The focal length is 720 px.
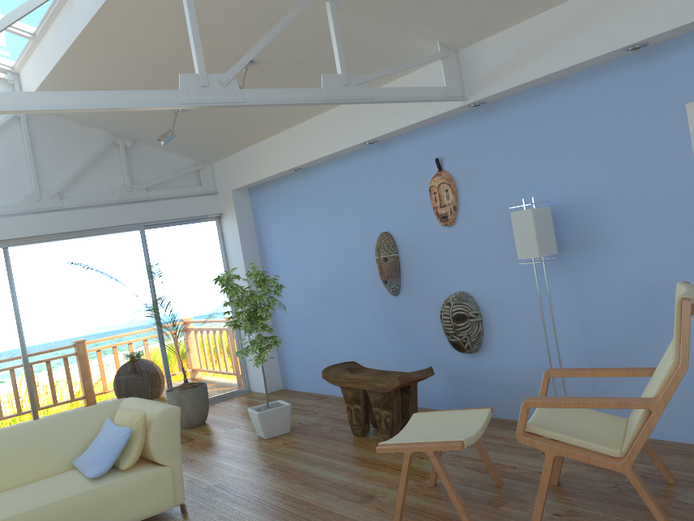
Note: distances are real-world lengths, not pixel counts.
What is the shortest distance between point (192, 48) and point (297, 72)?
1.77 m

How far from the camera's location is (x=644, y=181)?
3.95 meters

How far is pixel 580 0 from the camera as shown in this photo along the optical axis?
3.88 meters

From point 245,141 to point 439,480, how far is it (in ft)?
13.5

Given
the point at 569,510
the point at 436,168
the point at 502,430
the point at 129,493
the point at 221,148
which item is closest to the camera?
the point at 569,510

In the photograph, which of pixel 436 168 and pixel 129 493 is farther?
pixel 436 168

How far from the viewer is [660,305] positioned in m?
3.99

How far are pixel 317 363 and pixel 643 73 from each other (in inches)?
170

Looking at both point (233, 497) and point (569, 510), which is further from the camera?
point (233, 497)

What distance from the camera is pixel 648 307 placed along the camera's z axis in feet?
13.3

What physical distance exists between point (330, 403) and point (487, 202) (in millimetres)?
2672

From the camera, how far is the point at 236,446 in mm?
5734

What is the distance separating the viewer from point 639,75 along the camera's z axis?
3878 mm

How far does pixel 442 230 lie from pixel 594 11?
200 centimetres

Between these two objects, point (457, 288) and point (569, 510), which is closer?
point (569, 510)

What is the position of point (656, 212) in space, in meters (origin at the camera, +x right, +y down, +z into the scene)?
(1.71, -0.26, 3.92)

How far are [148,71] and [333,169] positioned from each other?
1.74 m

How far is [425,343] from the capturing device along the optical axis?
5732 mm

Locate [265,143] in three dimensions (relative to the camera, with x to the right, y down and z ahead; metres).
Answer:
(-0.78, -1.13, 6.93)

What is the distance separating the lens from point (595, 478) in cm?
372

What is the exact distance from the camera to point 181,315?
770cm

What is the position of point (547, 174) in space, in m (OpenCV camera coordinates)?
(1.27, -0.54, 4.49)

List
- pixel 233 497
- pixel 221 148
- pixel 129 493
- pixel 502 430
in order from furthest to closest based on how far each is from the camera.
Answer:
1. pixel 221 148
2. pixel 502 430
3. pixel 233 497
4. pixel 129 493
